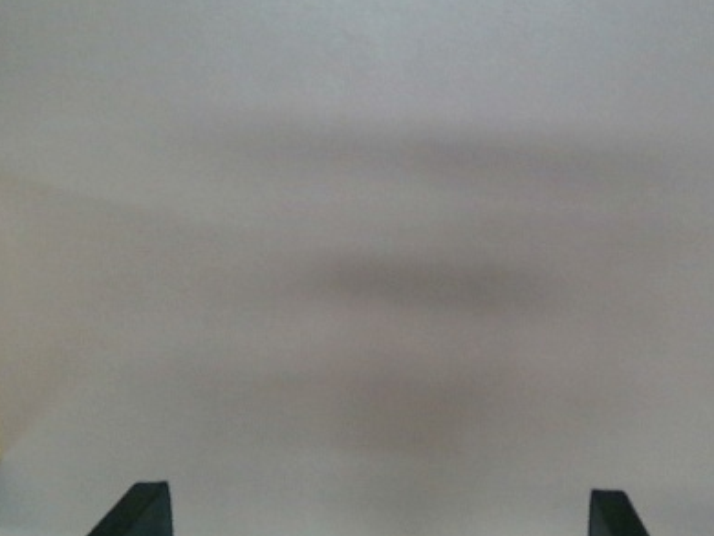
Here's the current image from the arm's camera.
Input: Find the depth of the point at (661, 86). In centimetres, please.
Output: It's about 48.9 cm away.
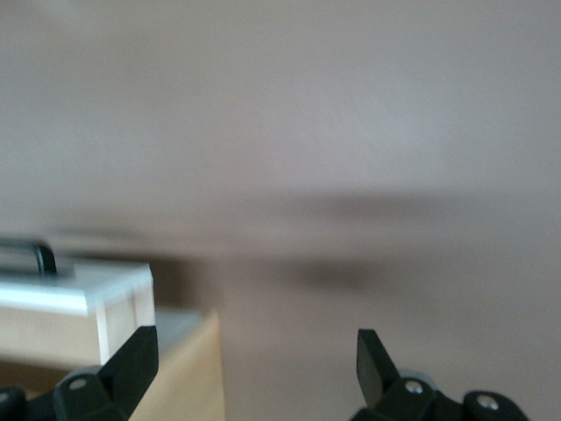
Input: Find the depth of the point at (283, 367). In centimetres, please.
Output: It's about 43.3 cm away.
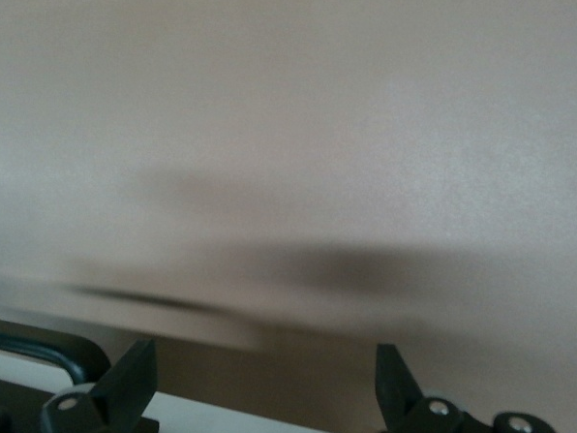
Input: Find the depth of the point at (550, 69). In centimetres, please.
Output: It's about 22.2 cm away.
